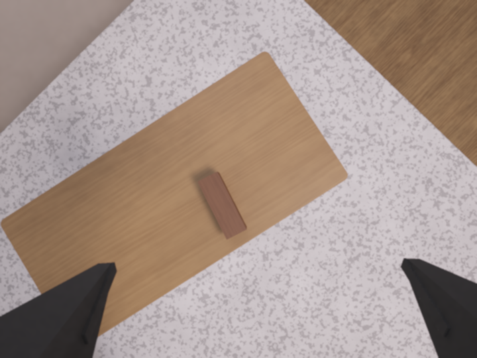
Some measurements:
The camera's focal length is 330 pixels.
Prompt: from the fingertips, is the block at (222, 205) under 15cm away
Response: No

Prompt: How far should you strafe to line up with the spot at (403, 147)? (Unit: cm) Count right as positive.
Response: +22.0

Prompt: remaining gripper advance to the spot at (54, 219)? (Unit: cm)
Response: 28.1

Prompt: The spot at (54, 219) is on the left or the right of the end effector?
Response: left

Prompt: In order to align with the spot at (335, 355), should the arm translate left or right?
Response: right

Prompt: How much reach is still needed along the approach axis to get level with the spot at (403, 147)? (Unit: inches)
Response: 12.2

